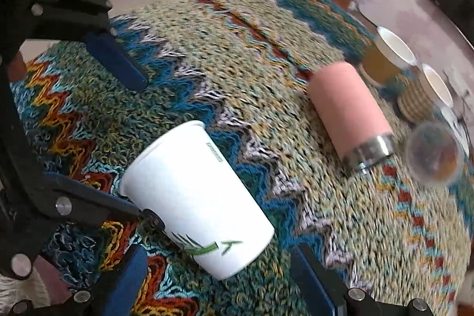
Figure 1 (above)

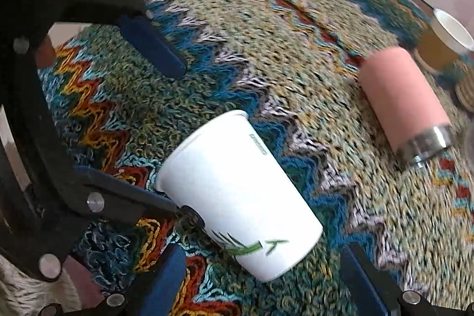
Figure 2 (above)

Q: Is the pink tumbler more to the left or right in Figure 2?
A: right
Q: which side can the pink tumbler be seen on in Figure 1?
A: right
